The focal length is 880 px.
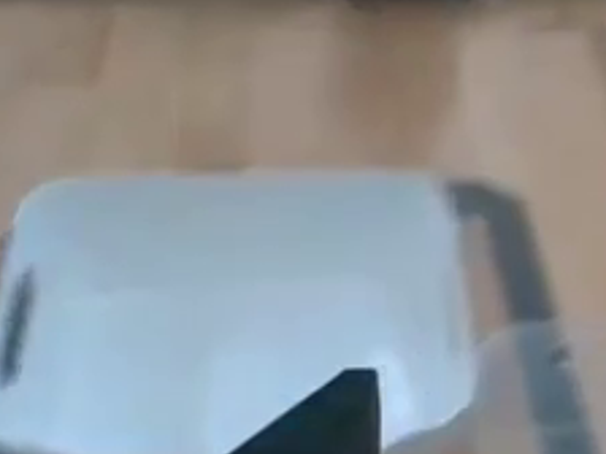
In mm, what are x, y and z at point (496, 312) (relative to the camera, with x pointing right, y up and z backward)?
(105, -46, -469)

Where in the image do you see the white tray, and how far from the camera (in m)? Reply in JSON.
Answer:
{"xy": [223, 331], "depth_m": 0.462}

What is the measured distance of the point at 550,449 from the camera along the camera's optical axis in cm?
41.4

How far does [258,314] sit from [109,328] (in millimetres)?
74

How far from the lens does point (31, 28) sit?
2.088 feet

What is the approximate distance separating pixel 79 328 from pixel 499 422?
21.1cm

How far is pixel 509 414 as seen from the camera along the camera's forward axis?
429 mm

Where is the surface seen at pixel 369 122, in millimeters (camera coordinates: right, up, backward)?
(44, 66, -568)

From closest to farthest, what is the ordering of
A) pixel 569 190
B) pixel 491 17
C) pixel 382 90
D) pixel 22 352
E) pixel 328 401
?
pixel 328 401 < pixel 22 352 < pixel 569 190 < pixel 382 90 < pixel 491 17

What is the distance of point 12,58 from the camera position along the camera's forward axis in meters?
0.618

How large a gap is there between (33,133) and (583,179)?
33.5cm

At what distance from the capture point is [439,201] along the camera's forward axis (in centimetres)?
41.8

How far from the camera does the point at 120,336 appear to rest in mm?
462

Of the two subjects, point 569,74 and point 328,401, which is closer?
point 328,401

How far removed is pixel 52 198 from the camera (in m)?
0.426

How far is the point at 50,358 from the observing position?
427mm

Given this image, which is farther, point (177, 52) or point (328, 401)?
point (177, 52)

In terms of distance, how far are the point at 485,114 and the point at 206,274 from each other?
0.719ft
